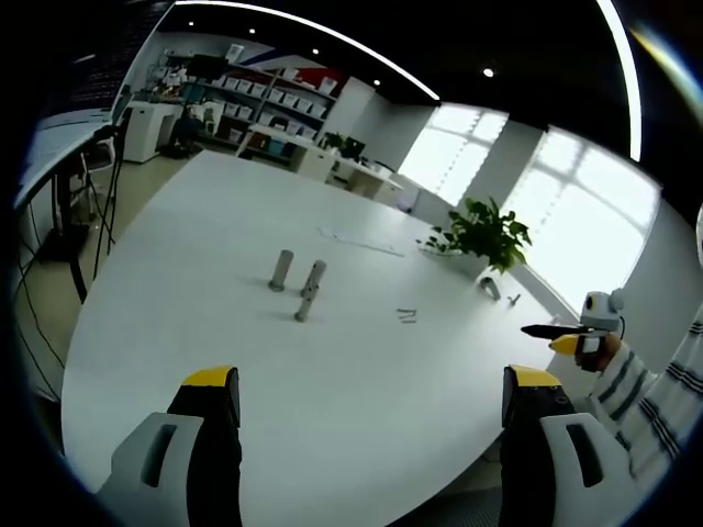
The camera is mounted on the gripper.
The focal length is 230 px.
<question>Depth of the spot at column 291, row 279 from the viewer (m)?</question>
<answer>0.383 m</answer>
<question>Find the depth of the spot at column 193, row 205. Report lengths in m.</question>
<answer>0.393 m</answer>
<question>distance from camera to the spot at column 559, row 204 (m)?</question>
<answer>1.885 m</answer>
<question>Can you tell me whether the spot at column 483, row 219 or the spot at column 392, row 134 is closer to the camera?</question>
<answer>the spot at column 483, row 219</answer>
